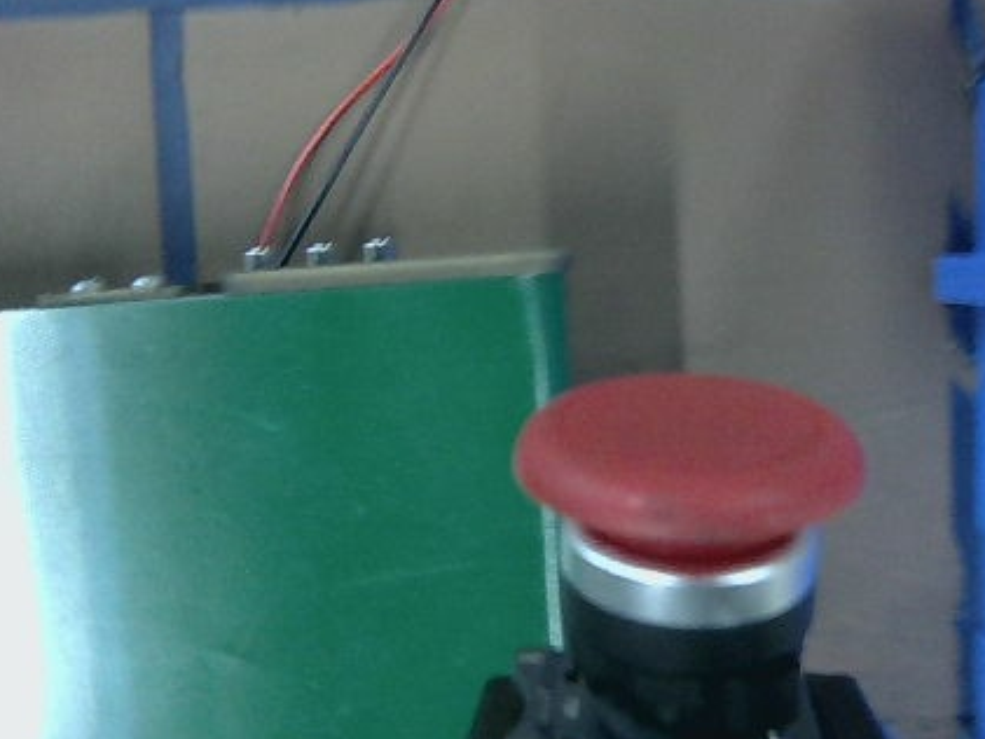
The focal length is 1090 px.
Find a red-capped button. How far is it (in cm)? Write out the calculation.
Position in the image: (684, 471)
Edge pixels: (518, 472), (862, 472)
Size in the image = 862 - 518 = 344 px
Real size ~ 4.2 cm
Distance = focal length * real size / size in the image = 1090 * 4.2 / 344 = 13.3 cm
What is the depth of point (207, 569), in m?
0.263
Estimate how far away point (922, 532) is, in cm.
34.6
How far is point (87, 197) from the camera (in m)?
0.322
